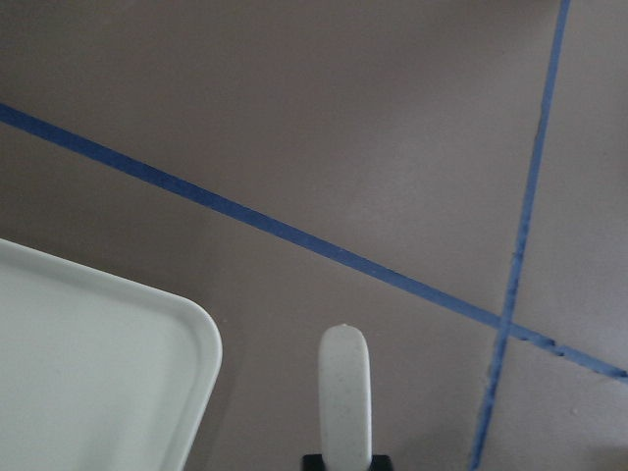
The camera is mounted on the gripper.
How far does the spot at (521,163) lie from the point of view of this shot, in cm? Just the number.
37.5
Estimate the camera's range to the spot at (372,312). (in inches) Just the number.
12.0
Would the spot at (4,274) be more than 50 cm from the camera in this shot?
no
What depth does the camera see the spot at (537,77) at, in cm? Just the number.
40.0
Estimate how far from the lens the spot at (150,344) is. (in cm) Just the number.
25.4
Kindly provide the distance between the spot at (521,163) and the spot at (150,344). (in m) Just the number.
0.312
